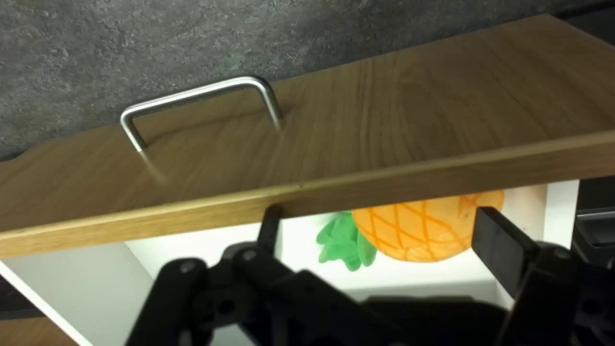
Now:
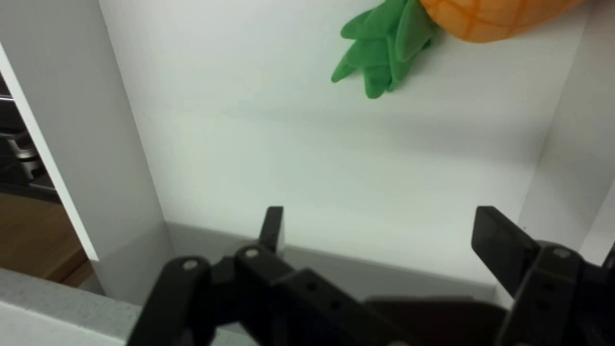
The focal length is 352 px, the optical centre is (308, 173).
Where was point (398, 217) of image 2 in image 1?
hidden
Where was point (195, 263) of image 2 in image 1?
on the gripper
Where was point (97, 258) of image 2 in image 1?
out of view
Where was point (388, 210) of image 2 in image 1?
hidden
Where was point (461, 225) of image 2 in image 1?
hidden
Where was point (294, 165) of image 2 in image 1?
hidden
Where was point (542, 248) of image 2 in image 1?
on the gripper
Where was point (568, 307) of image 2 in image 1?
on the gripper
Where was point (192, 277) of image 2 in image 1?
on the gripper
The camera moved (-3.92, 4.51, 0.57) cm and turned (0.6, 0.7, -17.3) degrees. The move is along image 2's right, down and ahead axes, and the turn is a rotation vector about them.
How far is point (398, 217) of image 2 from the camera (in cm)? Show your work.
Match in image 1: hidden, so can't triangulate
Depth ≈ 31.8 cm
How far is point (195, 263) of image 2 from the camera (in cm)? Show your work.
Match in image 1: it moves with the camera, so can't triangulate
Depth ≈ 10.9 cm
